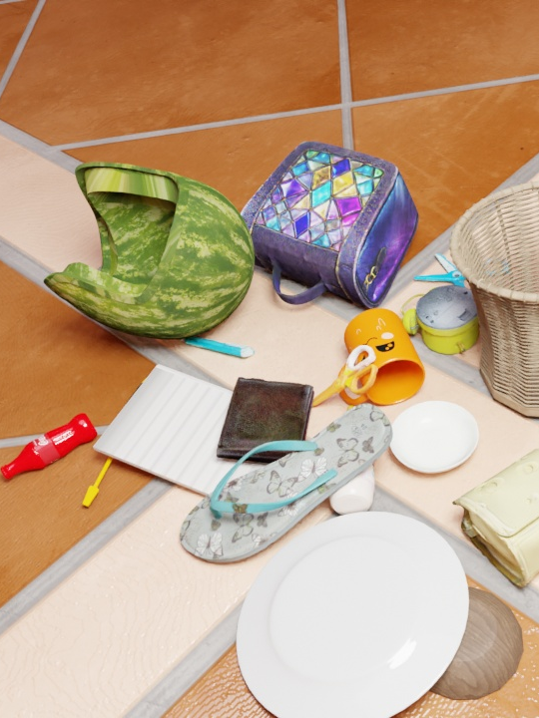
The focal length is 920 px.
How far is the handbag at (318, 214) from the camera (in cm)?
127.0
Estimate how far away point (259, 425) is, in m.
1.083
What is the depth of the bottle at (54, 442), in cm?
113.0
